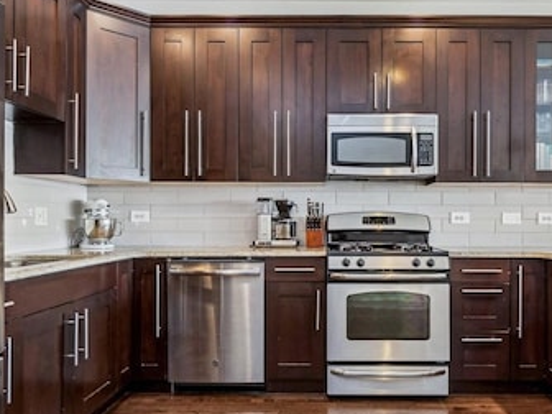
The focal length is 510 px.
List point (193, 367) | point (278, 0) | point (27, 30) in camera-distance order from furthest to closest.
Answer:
1. point (278, 0)
2. point (193, 367)
3. point (27, 30)

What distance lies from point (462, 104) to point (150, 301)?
2361mm

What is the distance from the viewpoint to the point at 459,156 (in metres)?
3.28

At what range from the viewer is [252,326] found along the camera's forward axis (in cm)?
309

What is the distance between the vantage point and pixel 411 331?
9.80 ft

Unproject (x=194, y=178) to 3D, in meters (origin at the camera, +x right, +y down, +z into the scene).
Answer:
(-0.52, -0.19, 3.46)

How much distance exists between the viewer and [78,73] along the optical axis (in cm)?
308

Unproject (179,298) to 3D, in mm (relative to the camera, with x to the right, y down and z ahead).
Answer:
(-570, 556, 3148)

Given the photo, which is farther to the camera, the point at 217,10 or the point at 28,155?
the point at 217,10

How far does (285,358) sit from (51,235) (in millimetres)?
1629

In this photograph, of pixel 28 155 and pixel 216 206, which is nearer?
pixel 28 155

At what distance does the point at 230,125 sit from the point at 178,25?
0.73 m

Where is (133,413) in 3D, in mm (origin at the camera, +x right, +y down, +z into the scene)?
(-771, 1138, 2866)

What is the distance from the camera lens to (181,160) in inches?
136

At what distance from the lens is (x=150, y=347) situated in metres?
3.19

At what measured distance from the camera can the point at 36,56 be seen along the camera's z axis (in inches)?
105

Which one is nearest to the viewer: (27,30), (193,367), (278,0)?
(27,30)

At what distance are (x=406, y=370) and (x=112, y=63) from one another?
2.61 m

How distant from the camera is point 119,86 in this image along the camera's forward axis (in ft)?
11.0

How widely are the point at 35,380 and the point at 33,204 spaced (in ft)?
4.23

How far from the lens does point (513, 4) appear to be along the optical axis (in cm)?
358

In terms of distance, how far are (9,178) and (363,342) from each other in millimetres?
2186

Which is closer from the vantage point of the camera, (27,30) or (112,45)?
(27,30)
